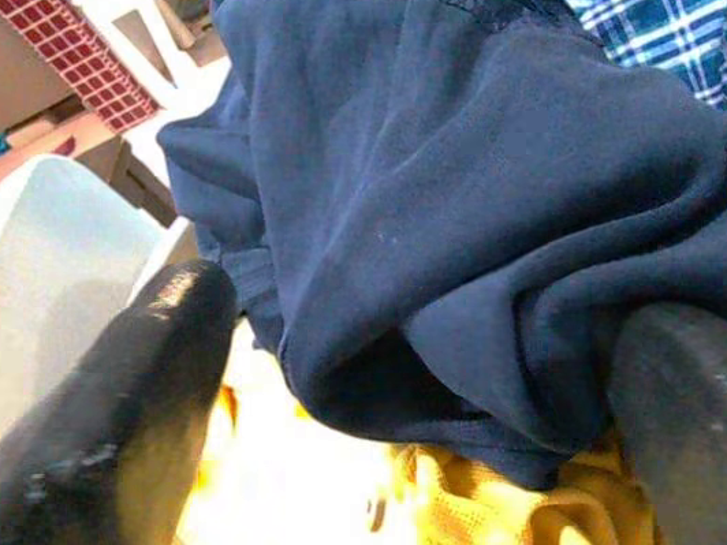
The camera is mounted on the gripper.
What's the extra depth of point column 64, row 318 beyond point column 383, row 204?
0.213 meters
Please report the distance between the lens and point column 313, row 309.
0.125 meters
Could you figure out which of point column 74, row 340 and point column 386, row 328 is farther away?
point column 74, row 340
